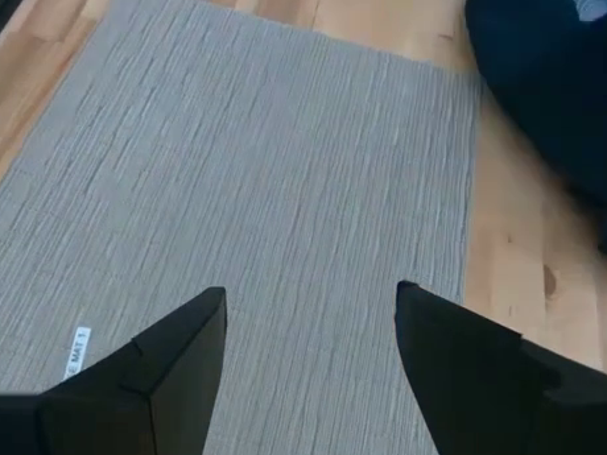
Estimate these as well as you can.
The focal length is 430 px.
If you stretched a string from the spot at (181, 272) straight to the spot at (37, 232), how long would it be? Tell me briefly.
Looks like 108mm.
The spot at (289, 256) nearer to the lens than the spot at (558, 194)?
yes
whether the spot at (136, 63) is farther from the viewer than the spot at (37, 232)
yes
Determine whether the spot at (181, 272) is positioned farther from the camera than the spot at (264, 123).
no
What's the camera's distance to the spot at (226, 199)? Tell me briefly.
Maybe 331mm.
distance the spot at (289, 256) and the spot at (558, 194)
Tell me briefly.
Looks like 254mm.
